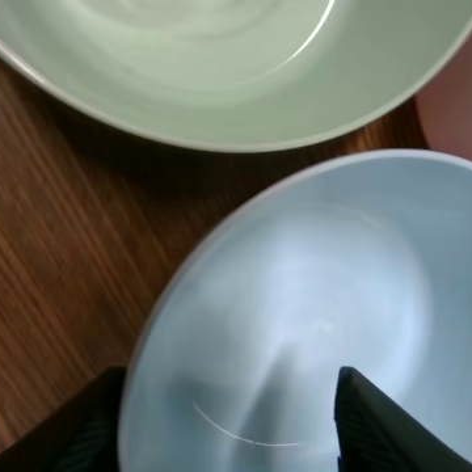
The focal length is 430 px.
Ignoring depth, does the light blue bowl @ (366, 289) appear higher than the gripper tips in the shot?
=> Yes
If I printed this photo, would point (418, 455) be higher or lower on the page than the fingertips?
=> Lower
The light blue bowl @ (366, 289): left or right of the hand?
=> Right
